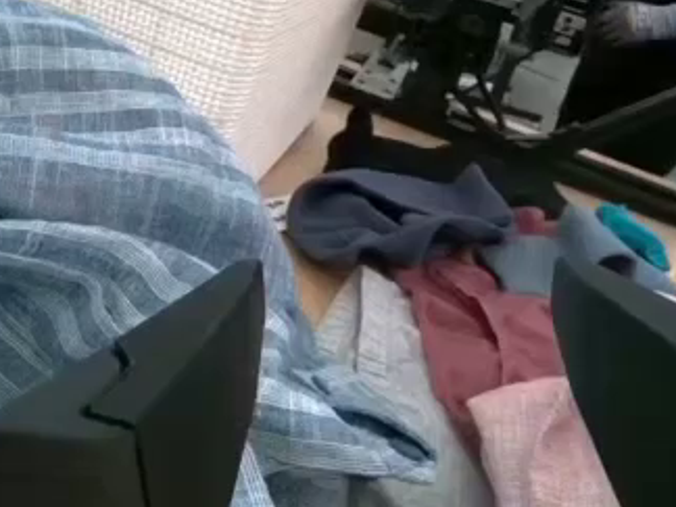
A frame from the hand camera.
(1) In this photo, which way must the navy cloth seen at x=370, y=218 travel vertically to reach the maroon cloth seen at x=487, y=326: up or down?
Solution: down
(2) Is the maroon cloth seen at x=487, y=326 to the right of the navy cloth seen at x=370, y=218 or to the left of it, in the image?
Solution: right
